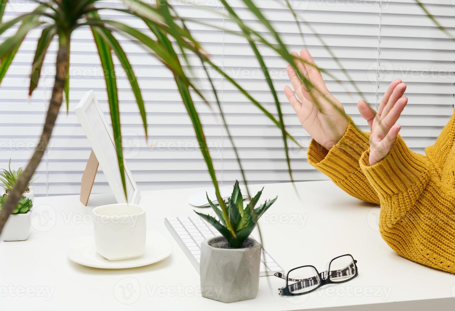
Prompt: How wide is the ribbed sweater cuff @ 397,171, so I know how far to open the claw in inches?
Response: 4.0 inches.

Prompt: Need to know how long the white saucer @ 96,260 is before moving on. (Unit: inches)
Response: 6.1 inches.

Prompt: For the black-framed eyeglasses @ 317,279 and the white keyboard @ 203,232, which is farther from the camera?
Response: The white keyboard.

